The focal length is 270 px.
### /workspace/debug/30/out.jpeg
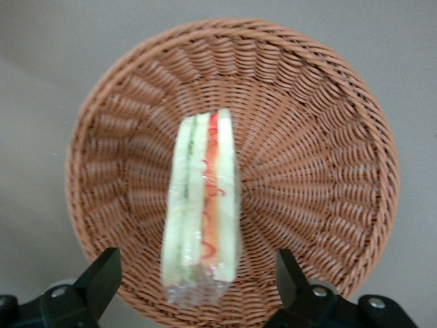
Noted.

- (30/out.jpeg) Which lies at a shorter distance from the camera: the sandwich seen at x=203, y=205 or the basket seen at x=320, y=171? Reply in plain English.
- It's the sandwich.
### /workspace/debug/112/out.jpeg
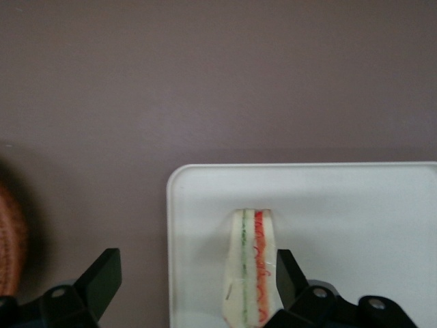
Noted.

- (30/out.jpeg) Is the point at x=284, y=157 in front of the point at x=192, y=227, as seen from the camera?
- no
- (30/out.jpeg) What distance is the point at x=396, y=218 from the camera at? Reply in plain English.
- 28.5 cm or so.
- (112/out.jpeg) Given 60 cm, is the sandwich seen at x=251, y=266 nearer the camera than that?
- yes
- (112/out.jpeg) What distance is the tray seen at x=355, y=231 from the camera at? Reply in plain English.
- Depth: 35.2 cm.
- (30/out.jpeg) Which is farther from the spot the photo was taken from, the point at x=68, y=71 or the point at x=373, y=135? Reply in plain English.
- The point at x=68, y=71 is the more distant one.
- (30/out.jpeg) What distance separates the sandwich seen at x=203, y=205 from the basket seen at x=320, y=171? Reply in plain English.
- My estimate is 13.6 cm.
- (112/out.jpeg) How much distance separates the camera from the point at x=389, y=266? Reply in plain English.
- About 35.2 cm from the camera.
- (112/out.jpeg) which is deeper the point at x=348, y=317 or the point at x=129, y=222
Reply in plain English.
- The point at x=129, y=222 is further away.
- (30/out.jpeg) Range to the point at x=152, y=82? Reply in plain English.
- It's about 24.4 cm away.
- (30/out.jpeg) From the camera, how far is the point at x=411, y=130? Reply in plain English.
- The camera is 27.0 cm from the point at x=411, y=130.
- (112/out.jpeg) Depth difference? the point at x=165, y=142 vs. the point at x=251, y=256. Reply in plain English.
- Roughly 4.7 cm farther from the camera.
